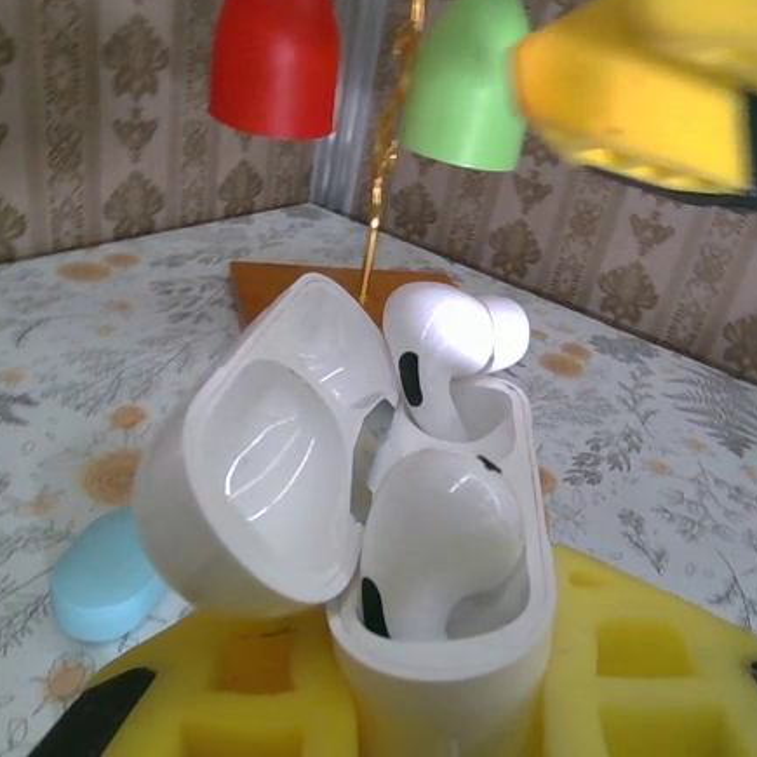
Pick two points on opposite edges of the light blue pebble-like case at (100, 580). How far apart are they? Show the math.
Real span ≈ 4.7 cm
Edges: (79, 534), (125, 634)
Span in pixels = sqrt((125 - 79)^2 + (634 - 534)^2) = 110 px
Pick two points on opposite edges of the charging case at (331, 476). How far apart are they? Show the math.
Real span ≈ 4.0 cm
Edges: (213, 373), (548, 664)
Span in pixels = sqrt((548 - 213)^2 + (664 - 373)^2) = 444 px
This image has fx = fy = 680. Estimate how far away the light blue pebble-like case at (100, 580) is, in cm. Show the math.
Distance = focal length * real span / span in pixels = 680 * 4.7 / 110 = 29.1 cm
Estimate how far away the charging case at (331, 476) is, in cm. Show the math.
Distance = focal length * real span / span in pixels = 680 * 4.0 / 444 = 6.1 cm
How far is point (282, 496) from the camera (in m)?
0.06
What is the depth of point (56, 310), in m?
0.50
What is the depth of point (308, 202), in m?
0.88
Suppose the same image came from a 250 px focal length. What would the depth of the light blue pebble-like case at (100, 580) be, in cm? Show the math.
Distance = focal length * real span / span in pixels = 250 * 4.7 / 110 = 10.7 cm
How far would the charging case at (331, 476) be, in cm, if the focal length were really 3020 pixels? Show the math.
Distance = focal length * real span / span in pixels = 3020 * 4.0 / 444 = 27.2 cm
